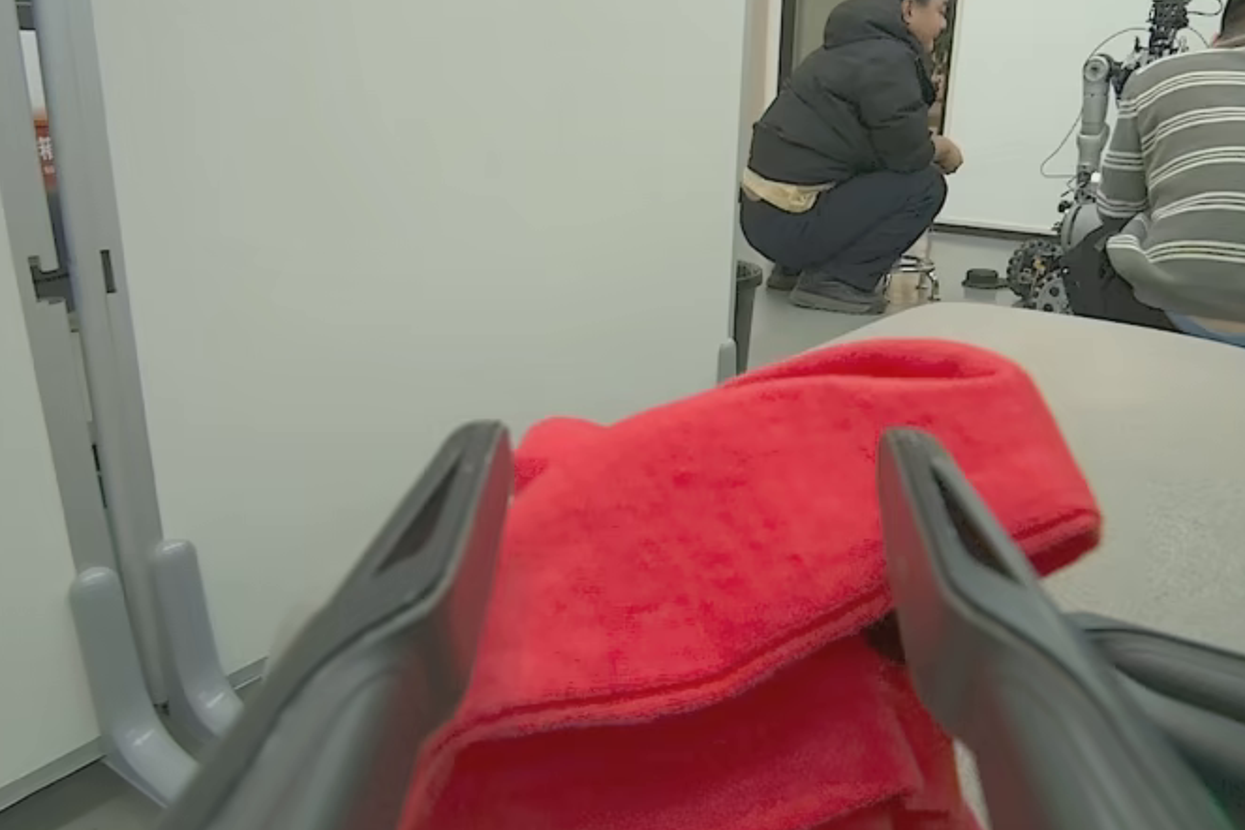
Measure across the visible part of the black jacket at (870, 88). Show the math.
Real span: about 36.9 cm
Edge pixels: (783, 88), (934, 88)
Apparent span = 934 - 783 = 151 px
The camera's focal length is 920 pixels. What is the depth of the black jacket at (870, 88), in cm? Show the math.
Distance = focal length * real span / apparent span = 920 * 36.9 / 151 = 224.8 cm
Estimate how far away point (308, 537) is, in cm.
92.8
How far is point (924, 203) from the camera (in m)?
2.383
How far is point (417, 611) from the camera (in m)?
0.082
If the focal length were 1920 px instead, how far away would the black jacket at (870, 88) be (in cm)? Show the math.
Distance = focal length * real span / apparent span = 1920 * 36.9 / 151 = 469.2 cm
